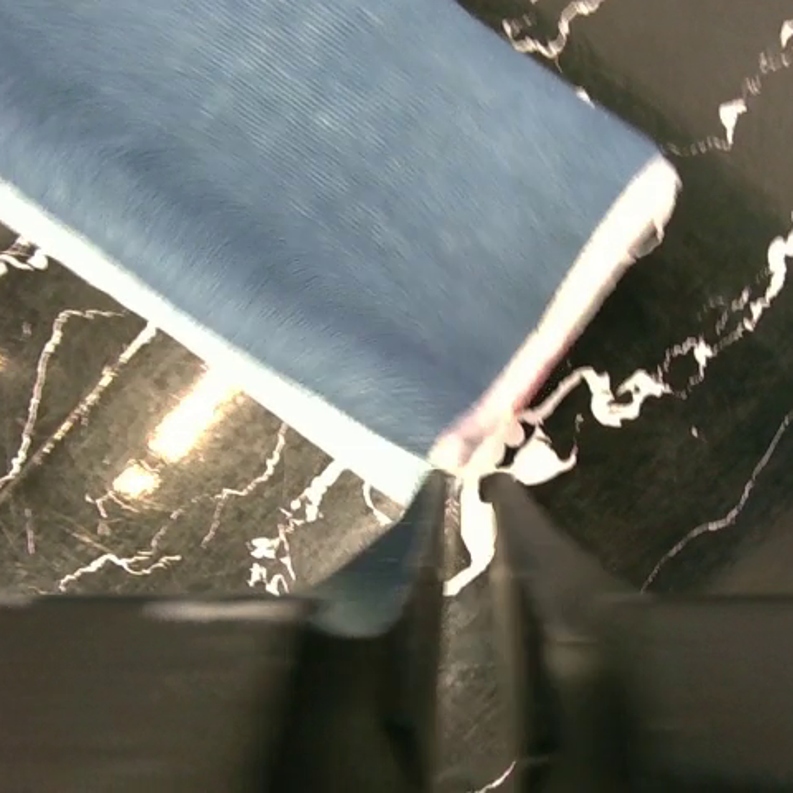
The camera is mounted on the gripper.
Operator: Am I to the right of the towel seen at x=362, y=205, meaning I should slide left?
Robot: Yes.
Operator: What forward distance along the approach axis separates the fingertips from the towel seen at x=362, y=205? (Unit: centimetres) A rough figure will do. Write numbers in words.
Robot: Seven centimetres.
